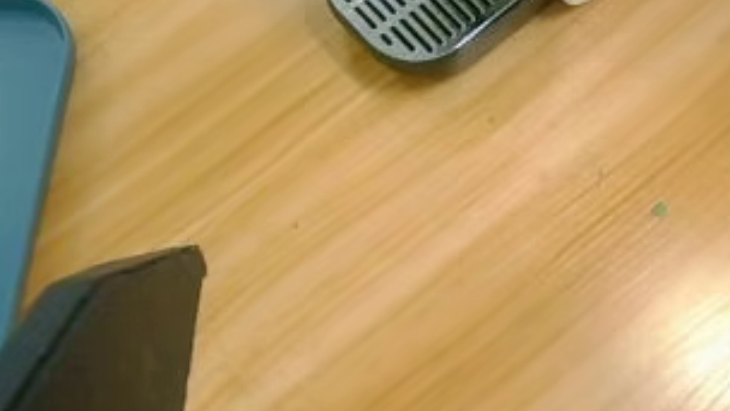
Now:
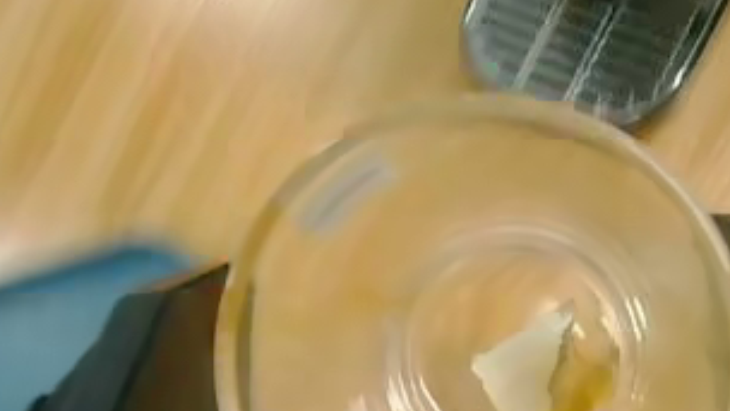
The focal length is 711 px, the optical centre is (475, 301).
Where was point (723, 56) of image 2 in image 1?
[497, 57]
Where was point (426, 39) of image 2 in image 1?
out of view
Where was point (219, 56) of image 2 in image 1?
out of view
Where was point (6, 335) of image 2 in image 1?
out of view
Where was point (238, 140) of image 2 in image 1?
out of view
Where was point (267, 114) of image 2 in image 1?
out of view
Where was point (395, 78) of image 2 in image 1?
out of view
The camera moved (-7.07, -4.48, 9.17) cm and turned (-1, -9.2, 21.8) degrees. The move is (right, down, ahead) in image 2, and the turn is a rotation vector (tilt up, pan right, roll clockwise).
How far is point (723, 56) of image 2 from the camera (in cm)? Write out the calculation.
In image 1: (497, 57)
Lens distortion: small
With the camera's turn undone = (497, 57) rotated by (1, 9.2, -21.8) degrees = (514, 29)
Parallax in x = 514 - 723 = -209 px
Pixels from centre = 514 - 475 = 39 px
Depth = (focal length * move right - pixels from centre * move ahead) / parallax = (711 * (-7.07) - 39 * 9.17) / (-209) = (-5026.77 - 357.63) / (-209) = -5384.4 / (-209) = 25.8 cm
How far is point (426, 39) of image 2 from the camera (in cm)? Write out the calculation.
In image 1: out of view, so can't triangulate
Depth by eye: about 28.9 cm
